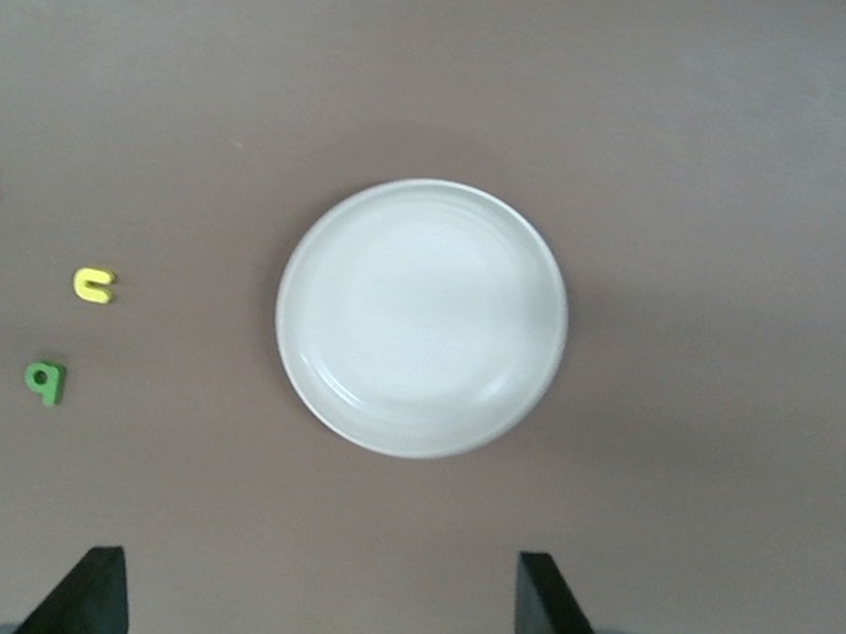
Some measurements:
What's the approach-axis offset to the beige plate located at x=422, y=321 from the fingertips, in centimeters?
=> 31.8
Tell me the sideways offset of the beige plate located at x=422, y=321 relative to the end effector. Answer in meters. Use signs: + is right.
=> 0.051
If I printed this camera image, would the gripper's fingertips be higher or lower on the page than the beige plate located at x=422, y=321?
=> lower
